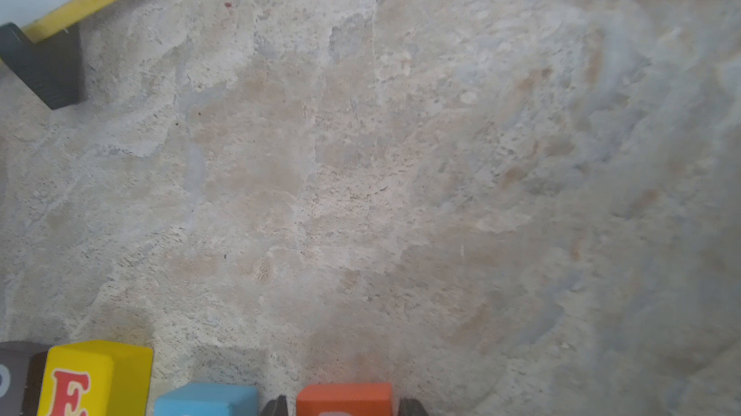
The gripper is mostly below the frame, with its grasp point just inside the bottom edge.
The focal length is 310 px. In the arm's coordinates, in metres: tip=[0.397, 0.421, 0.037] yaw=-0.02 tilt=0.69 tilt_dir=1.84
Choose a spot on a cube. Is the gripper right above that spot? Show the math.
Cube: at (7, 364)
Spot straight below the gripper: (343, 414)
Offset right in the picture ≈ -0.141 m
Offset up in the picture ≈ 0.007 m
Picture right, in the arm's axes = (cos(yaw), sin(yaw)) = (cos(-0.02), sin(-0.02)) = (1.000, -0.020)
Picture up, in the arm's axes = (-sin(yaw), cos(yaw)) = (0.020, 1.000)
Move = offset right × picture right + offset up × picture up = -0.141 × (1.000, -0.020) + 0.007 × (0.020, 1.000) = (-0.141, 0.010) m
Target = tip + move = (0.397, 0.421) + (-0.141, 0.010) = (0.256, 0.431) m
Distance to move = √((-0.141)² + 0.010²) = 0.141 m
Lined up (within 0.02 m)? 0.141 ≥ 0.02, so no
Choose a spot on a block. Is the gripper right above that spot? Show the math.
Block: at (97, 374)
Spot straight below the gripper: (343, 414)
Offset right in the picture ≈ -0.091 m
Offset up in the picture ≈ 0.007 m
Picture right, in the arm's axes = (cos(yaw), sin(yaw)) = (cos(-0.02), sin(-0.02)) = (1.000, -0.020)
Picture up, in the arm's axes = (-sin(yaw), cos(yaw)) = (0.020, 1.000)
Move = offset right × picture right + offset up × picture up = -0.091 × (1.000, -0.020) + 0.007 × (0.020, 1.000) = (-0.091, 0.009) m
Target = tip + move = (0.397, 0.421) + (-0.091, 0.009) = (0.306, 0.430) m
Distance to move = √((-0.091)² + 0.009²) = 0.091 m
Lined up (within 0.02 m)? 0.091 ≥ 0.02, so no
